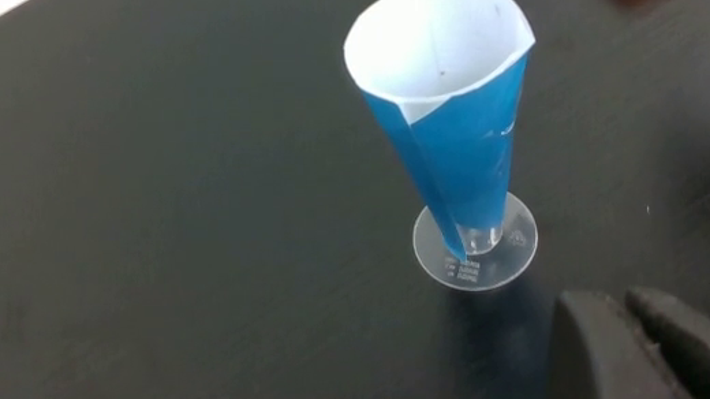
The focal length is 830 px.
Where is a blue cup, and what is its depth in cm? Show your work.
Location: (436, 55)
Edges: (395, 146), (523, 74)
Size in the image = sqrt((523 - 395)^2 + (146 - 74)^2) = 147 px
Actual size: about 5.1 cm
Distance = focal length * actual size / size in the image = 830 * 5.1 / 147 = 28.8 cm
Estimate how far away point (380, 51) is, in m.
0.287
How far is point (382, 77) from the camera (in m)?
0.286
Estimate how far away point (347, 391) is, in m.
0.337
